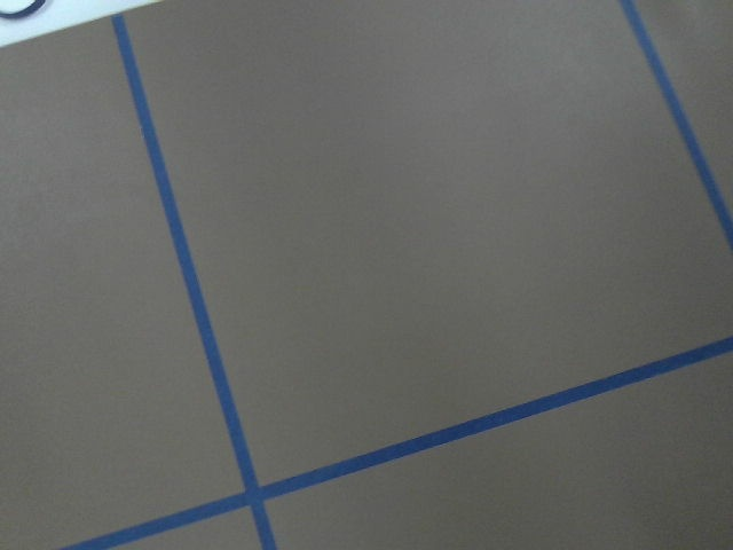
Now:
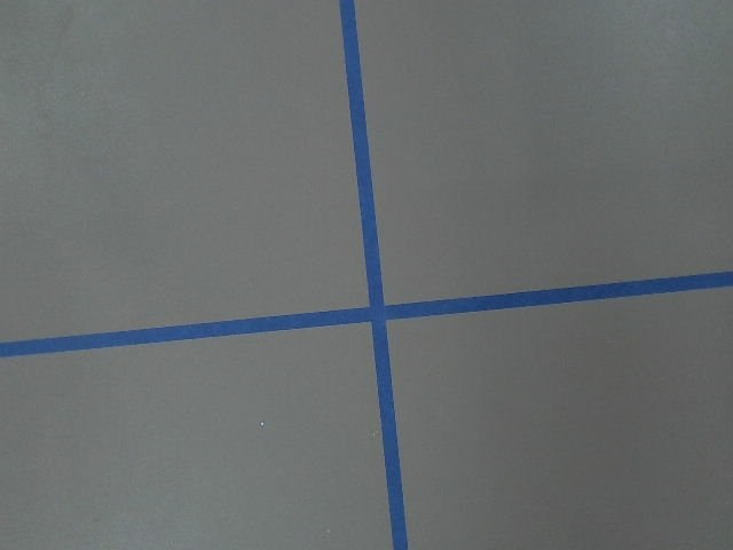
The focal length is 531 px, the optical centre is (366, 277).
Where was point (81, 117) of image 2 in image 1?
out of view
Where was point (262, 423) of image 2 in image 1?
out of view
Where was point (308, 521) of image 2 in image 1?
out of view
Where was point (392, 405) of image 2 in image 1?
out of view
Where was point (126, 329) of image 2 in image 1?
out of view
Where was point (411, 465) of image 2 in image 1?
out of view
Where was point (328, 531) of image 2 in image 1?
out of view
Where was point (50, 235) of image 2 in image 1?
out of view
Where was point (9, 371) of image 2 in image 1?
out of view
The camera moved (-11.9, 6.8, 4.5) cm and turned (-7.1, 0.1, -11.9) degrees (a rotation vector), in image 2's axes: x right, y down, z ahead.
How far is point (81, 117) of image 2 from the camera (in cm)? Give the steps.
Same point in image 1: out of view, so can't triangulate
Estimated depth ≈ 37.0 cm
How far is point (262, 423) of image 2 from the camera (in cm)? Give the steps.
Same point in image 1: out of view, so can't triangulate
Estimated depth ≈ 36.9 cm
